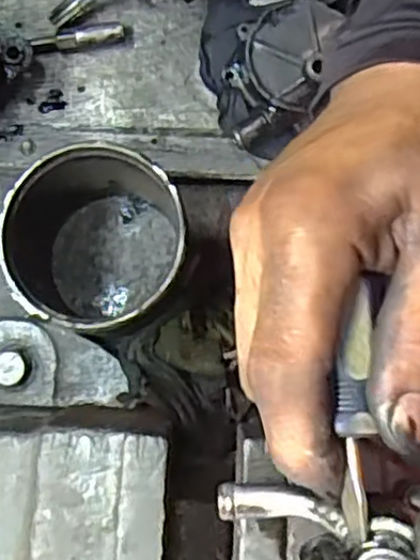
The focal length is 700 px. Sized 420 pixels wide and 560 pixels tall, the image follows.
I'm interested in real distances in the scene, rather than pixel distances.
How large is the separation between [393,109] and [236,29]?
296 mm

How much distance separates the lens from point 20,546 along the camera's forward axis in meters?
0.259

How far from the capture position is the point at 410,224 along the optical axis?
21.4 centimetres

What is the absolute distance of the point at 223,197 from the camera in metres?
0.542

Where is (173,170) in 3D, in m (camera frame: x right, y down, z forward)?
(-0.027, -0.081, 0.511)

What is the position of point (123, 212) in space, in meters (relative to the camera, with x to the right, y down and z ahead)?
(-0.066, -0.053, 0.534)

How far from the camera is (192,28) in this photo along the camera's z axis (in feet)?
1.672

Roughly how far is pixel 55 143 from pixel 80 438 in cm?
30.6

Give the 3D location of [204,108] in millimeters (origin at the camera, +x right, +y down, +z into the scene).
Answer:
(-4, -126, 503)

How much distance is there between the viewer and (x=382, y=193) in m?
0.207

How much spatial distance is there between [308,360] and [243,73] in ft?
1.060

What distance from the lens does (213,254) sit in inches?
20.47

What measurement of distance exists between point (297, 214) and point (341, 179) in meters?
0.018

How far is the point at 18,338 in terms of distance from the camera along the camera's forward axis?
19.25 inches

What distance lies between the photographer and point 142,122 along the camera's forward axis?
19.91 inches

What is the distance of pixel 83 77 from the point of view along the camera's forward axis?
1.654 feet

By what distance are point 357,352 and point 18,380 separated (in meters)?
0.317

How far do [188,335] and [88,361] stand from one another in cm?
7.8
